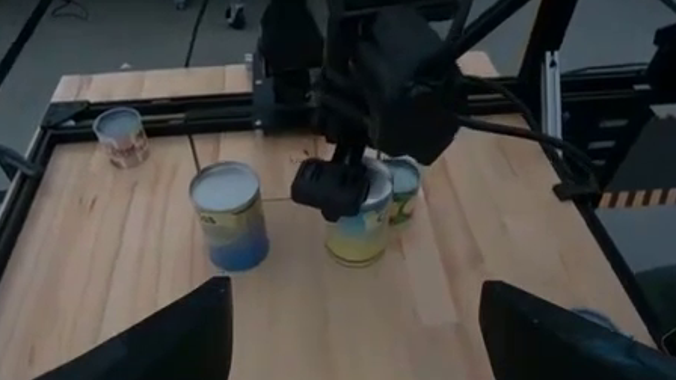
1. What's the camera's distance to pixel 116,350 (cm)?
6.7 centimetres
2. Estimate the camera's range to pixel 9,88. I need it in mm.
2407 millimetres
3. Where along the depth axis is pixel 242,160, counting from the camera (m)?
0.717 metres
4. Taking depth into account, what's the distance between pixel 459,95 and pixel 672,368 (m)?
0.261 metres
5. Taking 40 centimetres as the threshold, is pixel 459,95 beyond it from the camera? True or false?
false
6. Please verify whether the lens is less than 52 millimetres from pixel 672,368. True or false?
false
